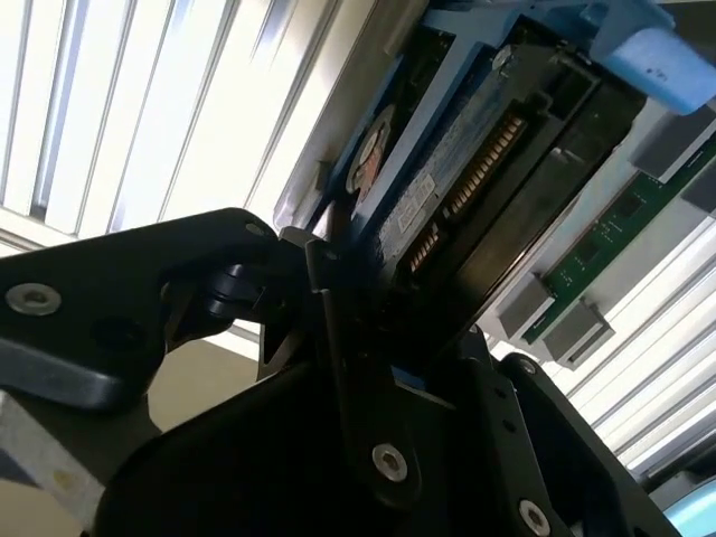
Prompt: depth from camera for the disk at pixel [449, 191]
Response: 10.1 centimetres.

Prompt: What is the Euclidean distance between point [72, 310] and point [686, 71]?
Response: 11.0 centimetres.

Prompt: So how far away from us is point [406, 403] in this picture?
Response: 9.0 centimetres.

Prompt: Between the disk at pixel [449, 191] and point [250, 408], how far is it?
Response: 6.3 centimetres.

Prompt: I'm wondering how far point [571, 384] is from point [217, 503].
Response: 30.5 centimetres.

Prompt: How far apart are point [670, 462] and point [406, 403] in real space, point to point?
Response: 37.7 centimetres.

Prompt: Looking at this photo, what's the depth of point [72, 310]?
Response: 6.8 centimetres.

